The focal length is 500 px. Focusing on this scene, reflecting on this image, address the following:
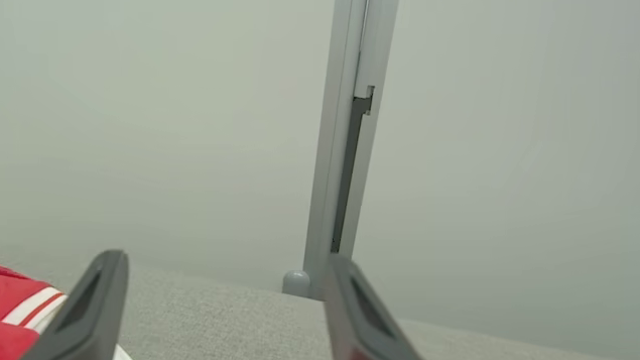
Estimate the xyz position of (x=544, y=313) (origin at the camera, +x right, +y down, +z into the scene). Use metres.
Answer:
(0.282, 0.170, 0.660)

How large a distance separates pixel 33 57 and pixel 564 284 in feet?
2.54

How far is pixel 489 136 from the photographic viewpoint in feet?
2.00

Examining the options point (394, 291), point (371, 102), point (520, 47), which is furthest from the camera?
point (394, 291)

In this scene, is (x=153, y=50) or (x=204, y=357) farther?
(x=153, y=50)

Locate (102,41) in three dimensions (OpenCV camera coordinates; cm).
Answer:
(-29.5, -19.0, 64.8)

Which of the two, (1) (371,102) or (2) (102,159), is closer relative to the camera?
(1) (371,102)

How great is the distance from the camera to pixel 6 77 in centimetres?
68.4

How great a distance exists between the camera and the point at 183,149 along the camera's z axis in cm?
67.3

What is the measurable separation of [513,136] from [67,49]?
0.59 metres

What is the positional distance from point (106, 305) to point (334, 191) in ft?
1.93

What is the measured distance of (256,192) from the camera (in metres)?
0.68

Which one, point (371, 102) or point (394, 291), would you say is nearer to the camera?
point (371, 102)

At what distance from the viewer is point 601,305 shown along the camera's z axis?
64.6 cm

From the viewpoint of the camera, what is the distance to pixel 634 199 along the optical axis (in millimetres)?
607

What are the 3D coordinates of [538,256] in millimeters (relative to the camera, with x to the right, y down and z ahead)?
(262, 95, 641)

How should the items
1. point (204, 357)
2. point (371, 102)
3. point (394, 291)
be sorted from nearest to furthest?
point (204, 357) < point (371, 102) < point (394, 291)

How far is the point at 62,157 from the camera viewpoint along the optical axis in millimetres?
708

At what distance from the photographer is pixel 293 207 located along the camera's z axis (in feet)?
2.21

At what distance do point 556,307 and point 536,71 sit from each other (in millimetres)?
291

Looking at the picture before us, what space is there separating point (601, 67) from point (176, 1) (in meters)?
0.48

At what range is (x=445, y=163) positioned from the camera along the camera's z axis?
0.63 metres

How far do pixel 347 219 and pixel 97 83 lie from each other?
1.301 feet
